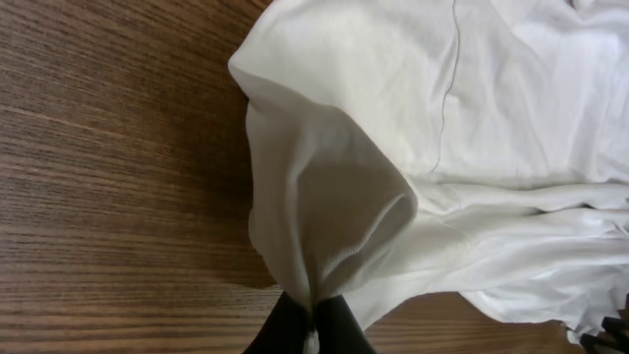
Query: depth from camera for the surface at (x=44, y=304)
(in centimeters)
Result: It's about 10.7 cm away.
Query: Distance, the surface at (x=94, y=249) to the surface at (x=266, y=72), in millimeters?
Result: Just about 86 mm.
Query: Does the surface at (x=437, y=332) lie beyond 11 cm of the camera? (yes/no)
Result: Yes
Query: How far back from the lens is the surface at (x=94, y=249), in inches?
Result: The depth is 4.3 in.
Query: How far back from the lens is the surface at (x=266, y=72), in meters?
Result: Its depth is about 0.117 m.
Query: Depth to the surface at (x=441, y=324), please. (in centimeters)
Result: Approximately 25.5 cm.
